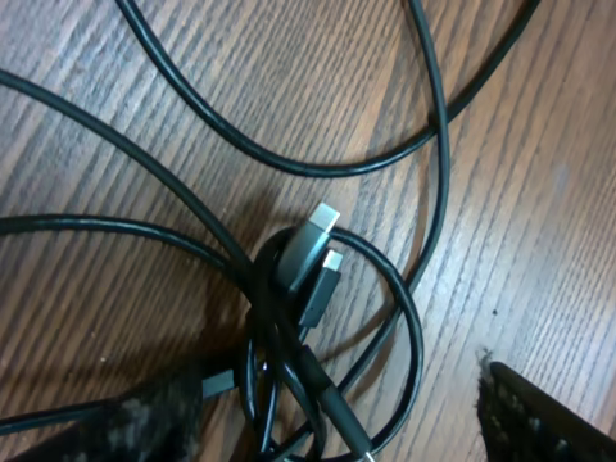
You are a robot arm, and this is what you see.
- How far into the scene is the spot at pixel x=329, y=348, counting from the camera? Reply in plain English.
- The camera is separated from the spot at pixel x=329, y=348 by 162 millimeters.
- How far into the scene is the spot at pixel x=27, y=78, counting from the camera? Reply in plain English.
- The camera is separated from the spot at pixel x=27, y=78 by 130 millimeters.
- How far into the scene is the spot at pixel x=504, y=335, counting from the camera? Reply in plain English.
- The camera is separated from the spot at pixel x=504, y=335 by 180 millimeters.
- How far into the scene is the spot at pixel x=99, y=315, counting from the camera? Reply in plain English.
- The camera is separated from the spot at pixel x=99, y=315 by 143 millimeters.
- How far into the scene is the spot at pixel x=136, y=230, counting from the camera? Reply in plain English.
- The camera is separated from the spot at pixel x=136, y=230 by 139 millimeters.
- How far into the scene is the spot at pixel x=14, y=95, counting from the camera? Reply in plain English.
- The camera is separated from the spot at pixel x=14, y=95 by 130 millimeters.
